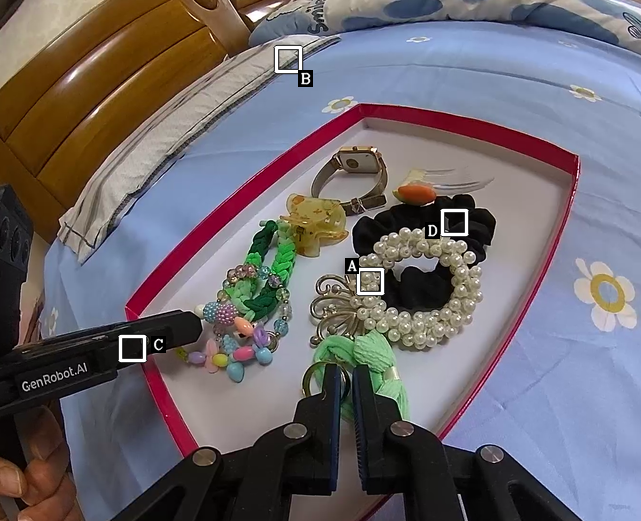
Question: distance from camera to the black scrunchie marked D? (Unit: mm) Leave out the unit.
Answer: 148

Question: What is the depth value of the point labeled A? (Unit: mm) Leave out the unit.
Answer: 138

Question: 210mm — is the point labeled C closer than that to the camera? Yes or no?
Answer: Yes.

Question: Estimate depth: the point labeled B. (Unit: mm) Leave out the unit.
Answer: 565

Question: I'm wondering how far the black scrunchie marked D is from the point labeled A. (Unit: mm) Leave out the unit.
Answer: 59

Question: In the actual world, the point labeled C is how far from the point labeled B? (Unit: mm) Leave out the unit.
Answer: 677

